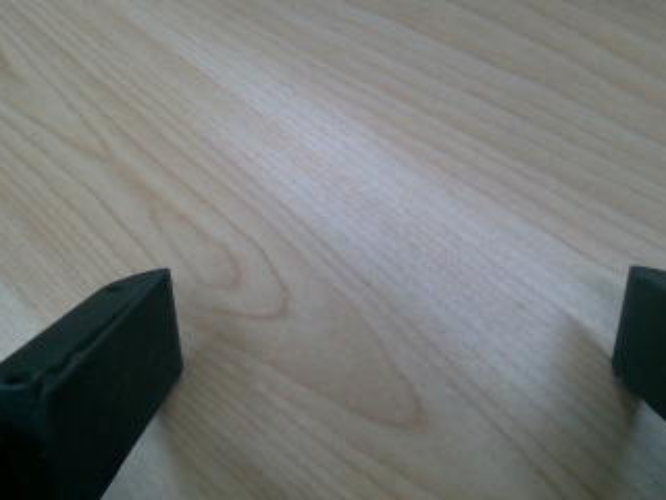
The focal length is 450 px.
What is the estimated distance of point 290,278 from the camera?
0.348 ft

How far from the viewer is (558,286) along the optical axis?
10.2cm

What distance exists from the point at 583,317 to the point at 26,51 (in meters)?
0.177

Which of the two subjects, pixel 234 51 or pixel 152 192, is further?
pixel 234 51

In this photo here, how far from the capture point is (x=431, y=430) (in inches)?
3.54

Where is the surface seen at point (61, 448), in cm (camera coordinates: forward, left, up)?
(5.6, 3.3, -2.4)

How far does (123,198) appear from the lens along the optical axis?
0.387ft

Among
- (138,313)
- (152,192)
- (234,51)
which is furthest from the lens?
(234,51)

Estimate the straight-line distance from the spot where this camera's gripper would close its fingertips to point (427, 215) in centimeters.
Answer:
1.8

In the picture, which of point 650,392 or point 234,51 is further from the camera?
point 234,51

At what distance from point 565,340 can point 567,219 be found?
0.103 feet

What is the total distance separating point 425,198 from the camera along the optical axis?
11.4 centimetres

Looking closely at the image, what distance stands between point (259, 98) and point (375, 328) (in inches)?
2.98

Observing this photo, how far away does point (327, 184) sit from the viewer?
11.8 centimetres

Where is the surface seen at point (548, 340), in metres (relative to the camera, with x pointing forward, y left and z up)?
(0.097, -0.047, -0.020)

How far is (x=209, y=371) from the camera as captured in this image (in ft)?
0.318

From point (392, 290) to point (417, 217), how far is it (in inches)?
0.81

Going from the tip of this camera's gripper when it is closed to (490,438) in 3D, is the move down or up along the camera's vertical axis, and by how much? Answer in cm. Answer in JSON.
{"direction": "down", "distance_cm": 3.1}

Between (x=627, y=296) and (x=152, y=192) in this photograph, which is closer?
(x=627, y=296)

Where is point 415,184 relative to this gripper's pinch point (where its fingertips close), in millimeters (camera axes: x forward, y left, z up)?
(5, -8, 23)

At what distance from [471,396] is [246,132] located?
89mm

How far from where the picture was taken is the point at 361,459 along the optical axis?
0.088m

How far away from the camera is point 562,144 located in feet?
0.396

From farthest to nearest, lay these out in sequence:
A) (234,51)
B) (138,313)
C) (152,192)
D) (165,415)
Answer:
(234,51) > (152,192) > (165,415) > (138,313)

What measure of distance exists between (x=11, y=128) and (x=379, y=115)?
0.103m

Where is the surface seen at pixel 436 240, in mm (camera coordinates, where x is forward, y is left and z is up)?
(109, -25, 2)

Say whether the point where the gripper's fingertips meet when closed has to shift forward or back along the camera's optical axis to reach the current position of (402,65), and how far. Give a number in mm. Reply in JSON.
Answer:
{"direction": "forward", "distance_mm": 25}
